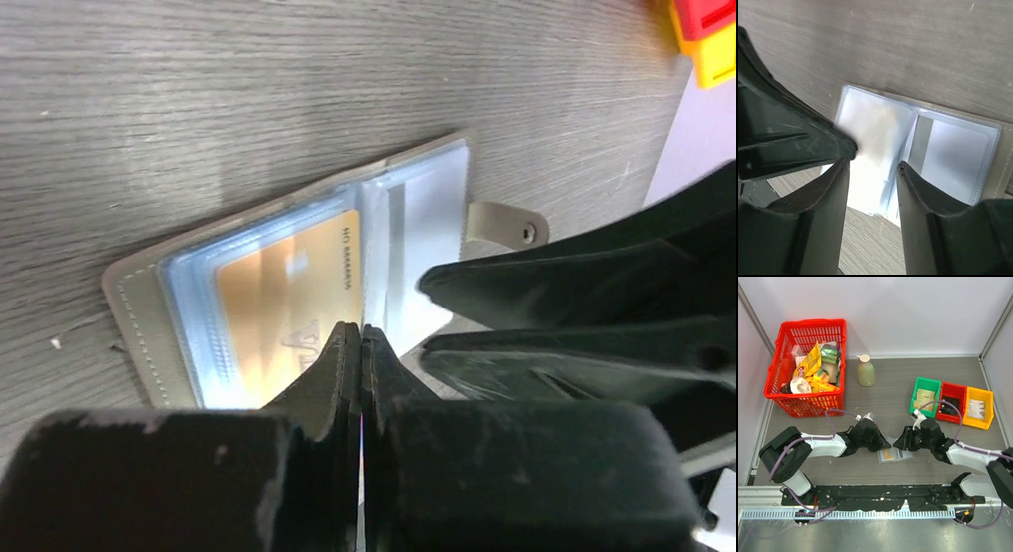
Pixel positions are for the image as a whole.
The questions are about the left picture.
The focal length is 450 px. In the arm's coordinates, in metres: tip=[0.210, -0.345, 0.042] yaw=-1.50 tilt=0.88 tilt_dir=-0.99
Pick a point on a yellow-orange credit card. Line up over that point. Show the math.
Yellow-orange credit card: pixel (287, 292)
Going straight down, the gripper lands at: (313, 308)
Offset right in the picture ≈ -0.009 m
Offset up in the picture ≈ 0.011 m
Picture right, in the arm's axes = (cos(yaw), sin(yaw)) = (cos(-1.50), sin(-1.50)) = (0.071, -0.997)
Picture up, in the arm's axes = (-sin(yaw), cos(yaw)) = (0.997, 0.071)
Move = offset right × picture right + offset up × picture up = -0.009 × (0.071, -0.997) + 0.011 × (0.997, 0.071) = (0.010, 0.010) m
Goal = tip + move = (0.210, -0.345) + (0.010, 0.010) = (0.220, -0.335) m
Distance to move = √(0.010² + 0.010²) = 0.014 m
Lined up already (within 0.02 m)? 0.014 < 0.02, so yes
